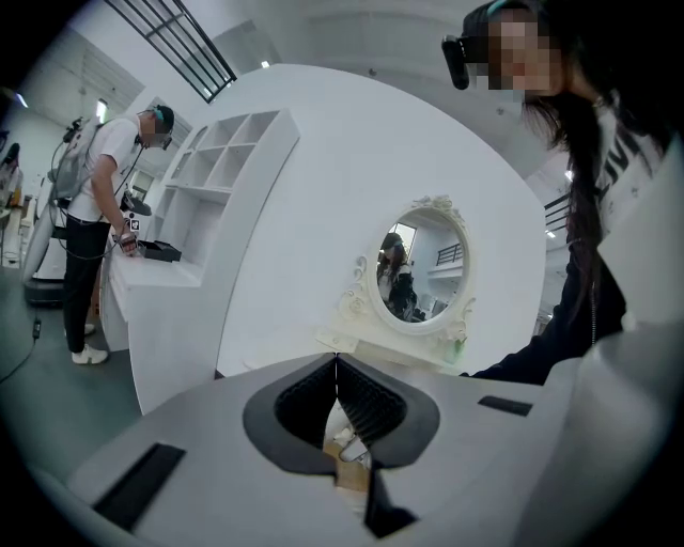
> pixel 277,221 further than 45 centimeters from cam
Yes
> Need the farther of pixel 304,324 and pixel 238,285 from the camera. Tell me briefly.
That's pixel 238,285.
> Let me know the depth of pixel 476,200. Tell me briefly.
It's roughly 67.0 centimeters from the lens.
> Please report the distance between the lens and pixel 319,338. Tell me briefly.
Close to 62.4 centimeters.
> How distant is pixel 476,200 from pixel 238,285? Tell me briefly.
I'd say 145.0 centimeters.
